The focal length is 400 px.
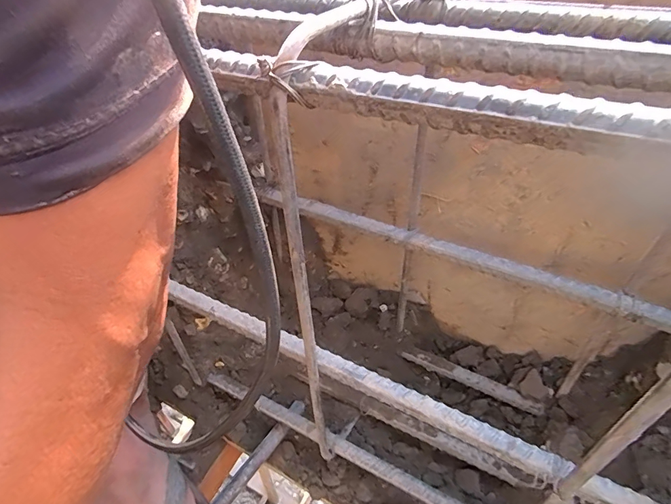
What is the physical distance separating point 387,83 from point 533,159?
20.8 cm

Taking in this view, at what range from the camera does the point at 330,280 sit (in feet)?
1.541

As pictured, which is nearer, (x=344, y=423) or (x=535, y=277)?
(x=535, y=277)

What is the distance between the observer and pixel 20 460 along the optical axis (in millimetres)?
115

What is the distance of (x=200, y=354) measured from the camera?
15.72 inches

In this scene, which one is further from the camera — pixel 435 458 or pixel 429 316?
pixel 429 316

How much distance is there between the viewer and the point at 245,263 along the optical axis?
437mm

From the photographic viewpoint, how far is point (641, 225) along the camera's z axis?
301 mm

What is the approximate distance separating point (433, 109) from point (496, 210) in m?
0.237

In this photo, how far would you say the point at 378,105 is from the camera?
0.450 feet

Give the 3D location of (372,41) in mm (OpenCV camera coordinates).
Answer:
(15, -89, 172)

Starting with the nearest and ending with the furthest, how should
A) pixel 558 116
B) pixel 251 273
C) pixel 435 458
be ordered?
pixel 558 116 → pixel 435 458 → pixel 251 273

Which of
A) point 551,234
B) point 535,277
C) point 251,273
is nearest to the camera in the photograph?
point 535,277

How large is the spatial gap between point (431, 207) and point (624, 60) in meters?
0.226

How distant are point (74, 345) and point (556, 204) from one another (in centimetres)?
32.4

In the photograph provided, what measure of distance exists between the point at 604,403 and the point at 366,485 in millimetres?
214

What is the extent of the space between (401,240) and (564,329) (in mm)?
182

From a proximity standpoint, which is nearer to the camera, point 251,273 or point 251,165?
point 251,165

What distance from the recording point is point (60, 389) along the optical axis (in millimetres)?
119

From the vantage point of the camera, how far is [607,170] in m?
0.281

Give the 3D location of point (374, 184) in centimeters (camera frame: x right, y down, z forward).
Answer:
(3.6, -6.4, 38.5)

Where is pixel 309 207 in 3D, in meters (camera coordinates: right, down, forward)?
(-0.025, -0.040, 0.361)

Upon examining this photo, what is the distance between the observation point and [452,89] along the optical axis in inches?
5.07
